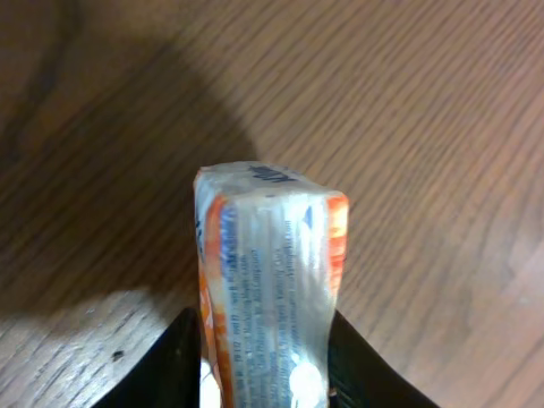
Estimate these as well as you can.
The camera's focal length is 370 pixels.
the spot at pixel column 279, row 227 vs the spot at pixel column 511, row 277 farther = The spot at pixel column 511, row 277
true distance the spot at pixel column 32, row 127 to the spot at pixel column 126, row 28 = 0.04 metres
distance camera to the spot at pixel column 525, row 158 = 0.18 metres
the spot at pixel column 477, row 236 z distance from camera = 0.17 metres
the spot at pixel column 511, row 277 distance from the spot at pixel column 470, row 102 = 0.09 metres
the spot at pixel column 470, row 102 distance from lens = 0.16 metres
the spot at pixel column 126, row 28 observed depth = 0.10 metres
depth to the spot at pixel column 32, row 127 = 0.09 metres
